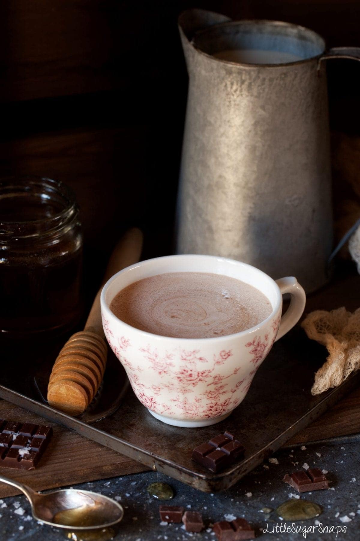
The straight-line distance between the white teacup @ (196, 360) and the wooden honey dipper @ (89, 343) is 9.7 centimeters.
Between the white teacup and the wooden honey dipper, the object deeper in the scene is the wooden honey dipper.
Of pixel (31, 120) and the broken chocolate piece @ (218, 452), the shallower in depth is the broken chocolate piece @ (218, 452).
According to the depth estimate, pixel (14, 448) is 51.3 centimeters from the camera.
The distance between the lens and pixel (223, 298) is 53.3 centimeters.
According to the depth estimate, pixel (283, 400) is 54.9 centimeters from the camera.
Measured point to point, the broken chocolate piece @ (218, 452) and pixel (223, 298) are 8.6 centimeters apart.
